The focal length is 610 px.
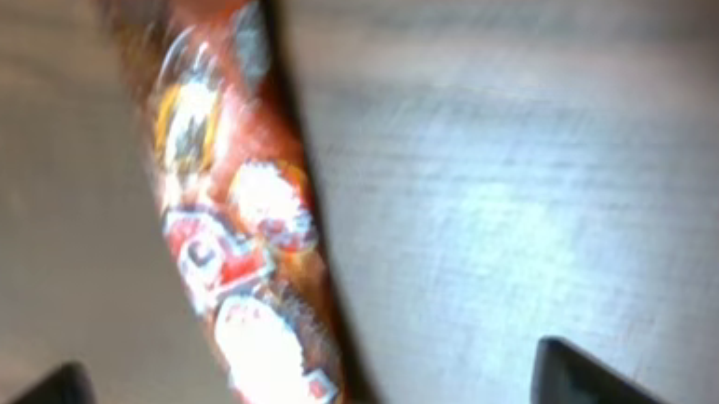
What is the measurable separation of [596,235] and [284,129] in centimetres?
7.9

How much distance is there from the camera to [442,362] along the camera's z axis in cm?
18.6

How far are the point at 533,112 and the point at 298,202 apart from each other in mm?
65

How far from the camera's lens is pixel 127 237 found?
0.224 metres

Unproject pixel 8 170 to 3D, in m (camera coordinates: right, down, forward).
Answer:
(-0.146, -0.013, 0.236)

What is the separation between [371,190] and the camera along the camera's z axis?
16.3 cm

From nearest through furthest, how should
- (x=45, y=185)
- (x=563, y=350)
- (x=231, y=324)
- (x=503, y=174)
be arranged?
(x=563, y=350) < (x=503, y=174) < (x=231, y=324) < (x=45, y=185)

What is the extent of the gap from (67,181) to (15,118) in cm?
3.1

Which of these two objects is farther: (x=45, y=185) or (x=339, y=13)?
(x=45, y=185)

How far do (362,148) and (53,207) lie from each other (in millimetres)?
149

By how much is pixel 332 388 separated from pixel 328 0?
4.66 inches

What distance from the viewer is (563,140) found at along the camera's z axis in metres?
0.135

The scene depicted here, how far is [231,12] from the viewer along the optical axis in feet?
0.445

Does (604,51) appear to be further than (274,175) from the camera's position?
No

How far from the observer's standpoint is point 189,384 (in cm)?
25.9

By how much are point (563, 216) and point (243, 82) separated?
81 millimetres

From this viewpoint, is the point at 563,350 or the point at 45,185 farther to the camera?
the point at 45,185

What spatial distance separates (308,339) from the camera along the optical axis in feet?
0.606

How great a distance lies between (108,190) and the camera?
0.699 ft

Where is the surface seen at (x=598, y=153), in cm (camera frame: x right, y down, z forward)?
(5.0, -1.0, 13.3)

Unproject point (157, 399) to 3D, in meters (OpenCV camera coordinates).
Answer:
(-0.096, 0.093, 0.280)

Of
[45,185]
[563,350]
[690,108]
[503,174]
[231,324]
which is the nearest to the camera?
[563,350]

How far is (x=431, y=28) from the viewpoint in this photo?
0.133 meters
